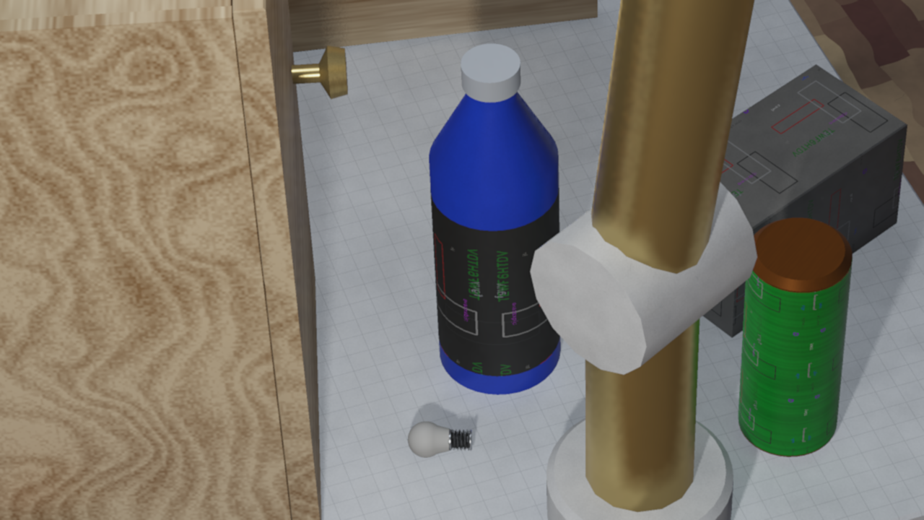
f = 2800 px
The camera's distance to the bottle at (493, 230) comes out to 1.4m.
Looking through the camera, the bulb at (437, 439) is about 1.5m away.
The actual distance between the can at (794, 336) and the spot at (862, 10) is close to 1.8m.
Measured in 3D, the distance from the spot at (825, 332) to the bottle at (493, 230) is 0.2m.
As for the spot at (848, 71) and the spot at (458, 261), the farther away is the spot at (848, 71).
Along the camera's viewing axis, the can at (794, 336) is 1.4m out.
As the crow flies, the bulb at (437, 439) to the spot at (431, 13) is 0.3m.
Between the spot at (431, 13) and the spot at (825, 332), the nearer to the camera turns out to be the spot at (825, 332).
